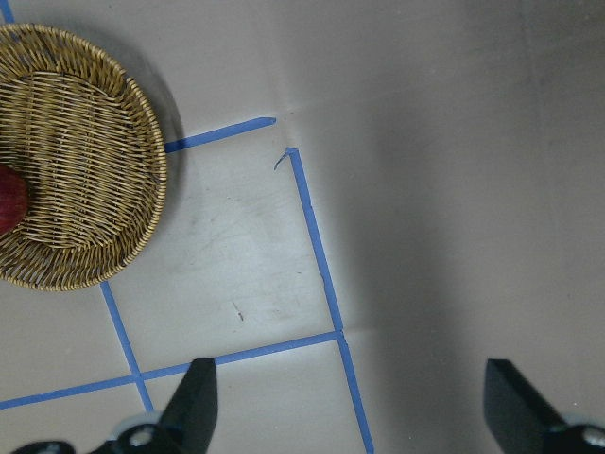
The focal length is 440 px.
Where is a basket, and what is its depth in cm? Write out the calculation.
Location: (80, 134)
Edge pixels: (83, 40), (83, 287)
Size in the image = 287 - 40 = 247 px
Real size: about 23.0 cm
Distance = focal length * real size / size in the image = 440 * 23.0 / 247 = 41.0 cm
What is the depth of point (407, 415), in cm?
48.7
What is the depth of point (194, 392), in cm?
12.4
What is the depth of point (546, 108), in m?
0.414
